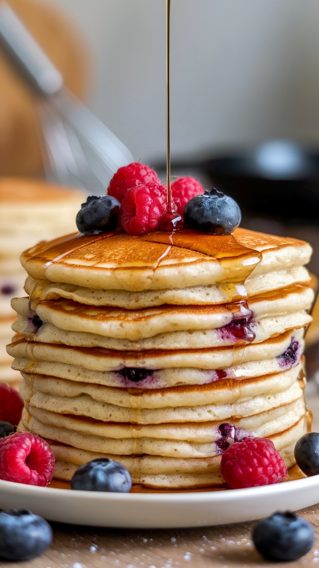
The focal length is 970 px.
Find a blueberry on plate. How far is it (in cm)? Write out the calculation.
Position in the image: (283, 537)
Edge pixels: (252, 537), (314, 536)
Size in pixels = sqrt((314 - 252)^2 + (537 - 536)^2) = 62 px
True size ≈ 1.7 cm
Distance = focal length * true size / size in pixels = 970 * 1.7 / 62 = 26.6 cm
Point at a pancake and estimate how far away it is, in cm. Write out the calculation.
Position in the image: (173, 318)
Edge pixels: (16, 329), (305, 313)
Size in pixels = sqrt((305 - 16)^2 + (329 - 313)^2) = 289 px
True size ≈ 9.2 cm
Distance = focal length * true size / size in pixels = 970 * 9.2 / 289 = 30.9 cm
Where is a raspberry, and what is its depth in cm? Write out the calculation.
Position in the image: (252, 464)
Edge pixels: (220, 465), (284, 462)
Size in pixels = sqrt((284 - 220)^2 + (465 - 462)^2) = 64 px
True size ≈ 2.0 cm
Distance = focal length * true size / size in pixels = 970 * 2.0 / 64 = 30.3 cm
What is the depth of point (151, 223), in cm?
33.0
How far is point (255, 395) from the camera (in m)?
0.317
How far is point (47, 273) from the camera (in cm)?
32.1
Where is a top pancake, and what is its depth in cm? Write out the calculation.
Position in the image: (164, 258)
Edge pixels: (23, 263), (309, 256)
Size in pixels = sqrt((309 - 23)^2 + (263 - 256)^2) = 286 px
True size ≈ 9.3 cm
Distance = focal length * true size / size in pixels = 970 * 9.3 / 286 = 31.5 cm
